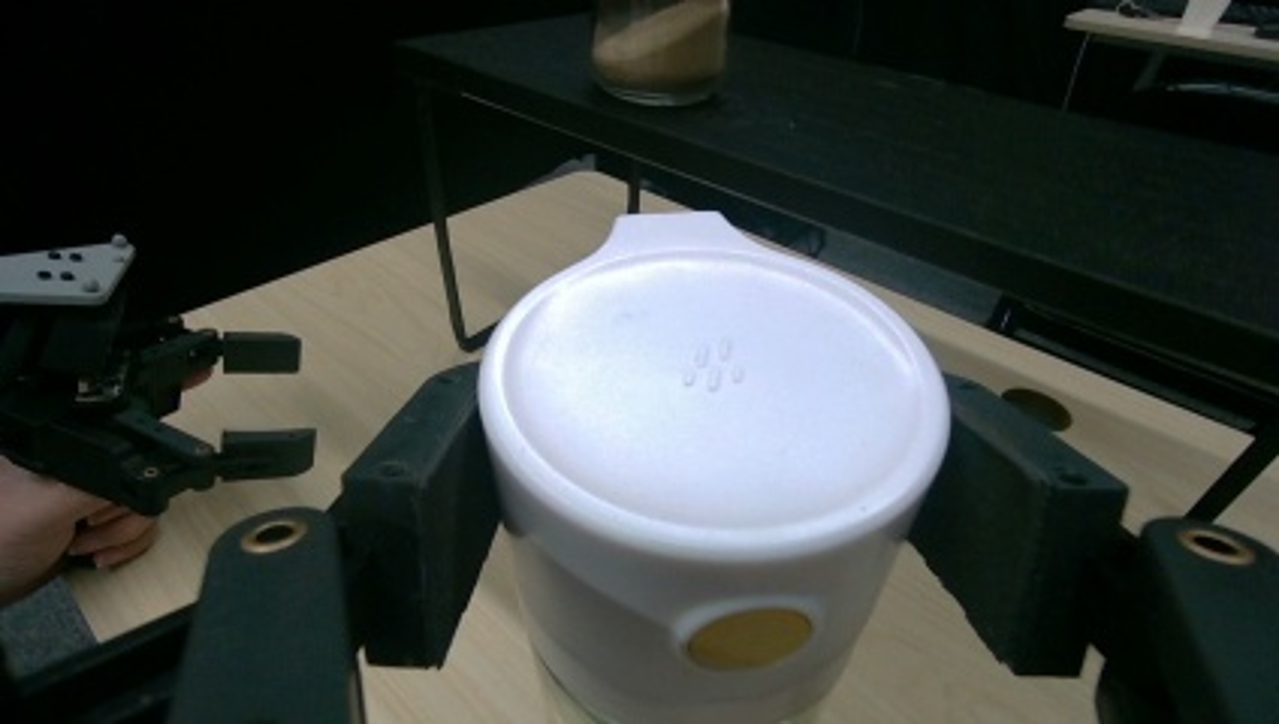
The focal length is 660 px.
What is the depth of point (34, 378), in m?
0.32
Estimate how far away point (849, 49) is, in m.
1.77
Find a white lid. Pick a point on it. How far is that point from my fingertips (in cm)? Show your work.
Where the fingertips would meet: pixel (691, 400), depth ≈ 11.2 cm
White lid: pixel (716, 417), depth ≈ 8.1 cm
Forward = object depth - fingertip depth = 8.1 - 11.2 = -3.1 cm
Right of the fingertips ≈ 0.1 cm
Down from the fingertips ≈ 0.0 cm
Distance = √(forward² + right² + down²) = √((-3.1)² + 0.1² + 0.0²) = 3.1 cm
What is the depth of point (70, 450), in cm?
30.5
